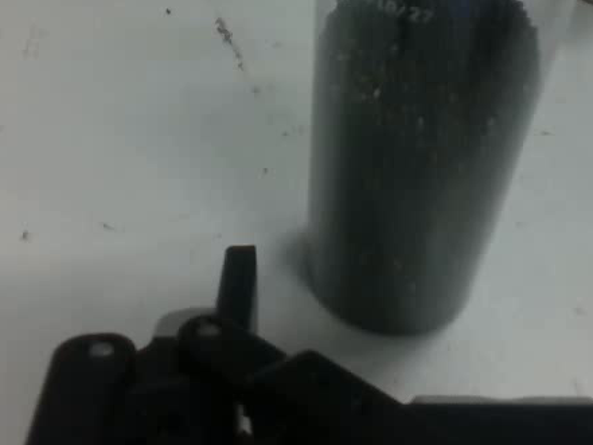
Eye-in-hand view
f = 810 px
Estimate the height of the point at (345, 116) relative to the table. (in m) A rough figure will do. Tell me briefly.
The point at (345, 116) is 0.11 m above the table.
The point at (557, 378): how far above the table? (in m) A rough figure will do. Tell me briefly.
Measured up from the table, the point at (557, 378) is at 0.00 m.
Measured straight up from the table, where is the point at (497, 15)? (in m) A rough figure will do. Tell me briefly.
Relative to the table, the height of the point at (497, 15) is 0.15 m.
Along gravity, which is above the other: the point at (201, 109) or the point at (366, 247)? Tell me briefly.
The one that's higher is the point at (366, 247).
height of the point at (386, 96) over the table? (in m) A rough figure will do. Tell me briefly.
Measured up from the table, the point at (386, 96) is at 0.12 m.
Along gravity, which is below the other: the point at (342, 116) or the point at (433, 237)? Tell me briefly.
The one that's lower is the point at (433, 237).
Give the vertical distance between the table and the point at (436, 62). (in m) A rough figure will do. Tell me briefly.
Measured up from the table, the point at (436, 62) is at 0.14 m.
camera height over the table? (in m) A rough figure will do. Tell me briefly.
The lens's height over the table is 0.26 m.
